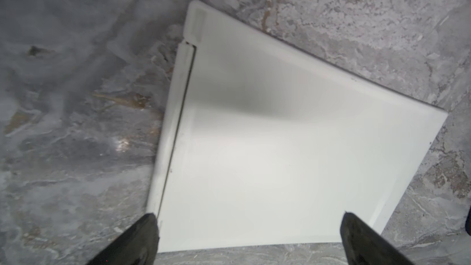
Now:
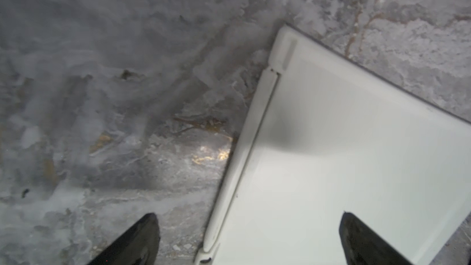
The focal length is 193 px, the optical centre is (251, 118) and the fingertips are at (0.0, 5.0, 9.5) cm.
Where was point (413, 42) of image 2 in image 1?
[328, 16]
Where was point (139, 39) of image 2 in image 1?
[43, 14]
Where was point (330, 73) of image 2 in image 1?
[249, 46]
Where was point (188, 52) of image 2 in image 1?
[99, 27]
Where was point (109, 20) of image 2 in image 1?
out of view
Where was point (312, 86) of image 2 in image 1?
[232, 59]
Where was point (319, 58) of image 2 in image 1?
[235, 31]
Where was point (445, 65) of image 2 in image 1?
[363, 37]
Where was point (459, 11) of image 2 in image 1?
out of view
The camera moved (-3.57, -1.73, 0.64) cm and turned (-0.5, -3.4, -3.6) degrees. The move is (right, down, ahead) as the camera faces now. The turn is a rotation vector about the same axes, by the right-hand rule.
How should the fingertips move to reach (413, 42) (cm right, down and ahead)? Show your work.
Match in image 1: (328, 16)
Lens distortion: small
Corrected for the turn = (328, 16) rotated by (0.5, 3.4, 3.6) degrees = (349, 17)
Disparity in x = 349 - 413 = -64 px
Pixels from centre = 349 - 251 = 98 px
Depth = (focal length * move right - pixels from centre * move ahead) / disparity = (193 * (-3.57) - 98 * 0.64) / (-64) = (-689.01 - 62.72) / (-64) = -751.73 / (-64) = 11.7 cm
Right of the camera ~ 9.9 cm
Down from the camera ~ -4.3 cm
From the fingertips = (right, down, depth) - fingertips = (9.9, -4.3, 11.7) - (0.0, 5.0, 9.5) = (9.9, -9.3, 2.2) cm
Between the fingers? no
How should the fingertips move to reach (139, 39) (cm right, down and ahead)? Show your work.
Match in image 1: (43, 14)
Lens distortion: small
Corrected for the turn = (43, 14) rotated by (0.5, 3.4, 3.6) degrees = (72, 6)
Disparity in x = 72 - 139 = -67 px
Pixels from centre = 72 - 251 = -179 px
Depth = (focal length * move right - pixels from centre * move ahead) / disparity = (193 * (-3.57) - (-179) * 0.64) / (-67) = (-689.01 - (-114.56)) / (-67) = -574.45 / (-67) = 8.6 cm
Right of the camera ~ -4.9 cm
Down from the camera ~ -3.3 cm
From the fingertips = (right, down, depth) - fingertips = (-4.9, -3.3, 8.6) - (0.0, 5.0, 9.5) = (-4.9, -8.3, -0.9) cm
Between the fingers? no
